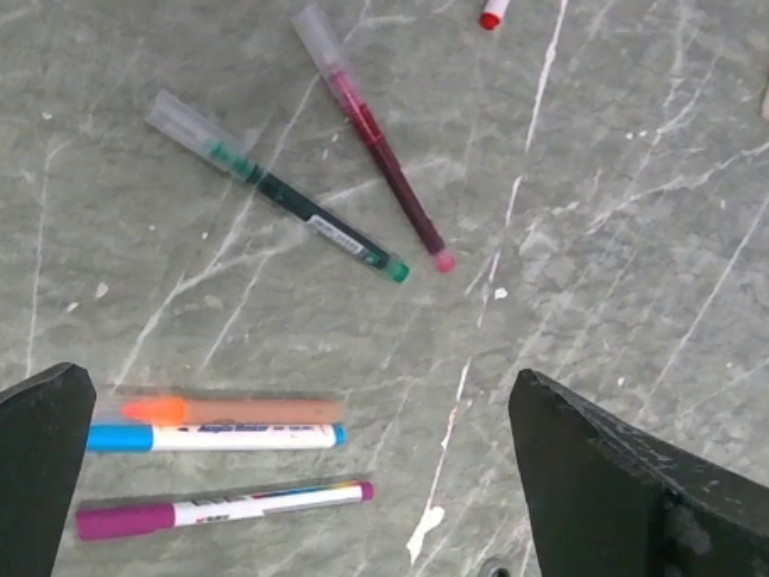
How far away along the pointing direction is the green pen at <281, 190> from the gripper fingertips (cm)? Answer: 15.7 centimetres
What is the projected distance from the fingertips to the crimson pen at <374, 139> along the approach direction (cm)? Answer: 18.7 centimetres
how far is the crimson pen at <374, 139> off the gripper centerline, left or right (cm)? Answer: 2.6 centimetres to the right
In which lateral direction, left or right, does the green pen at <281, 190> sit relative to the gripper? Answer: left
